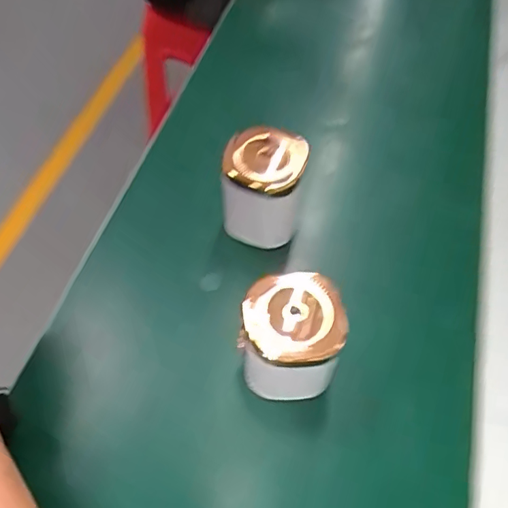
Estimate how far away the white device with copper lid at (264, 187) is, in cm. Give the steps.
Endpoints: (263, 125), (264, 249)
Actual size ≈ 9.2 cm
Apparent size = √((264 - 263)² + (249 - 125)²) = 124 px
Focal length ≈ 480 px
Distance = focal length · actual size / apparent size = 480 · 9.2 / 124 = 35.6 cm
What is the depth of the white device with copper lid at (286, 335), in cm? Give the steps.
Endpoints: (293, 272), (293, 400)
Actual size ≈ 7.8 cm
Apparent size = 400 - 272 = 128 px
Distance = focal length · actual size / apparent size = 480 · 7.8 / 128 = 29.2 cm
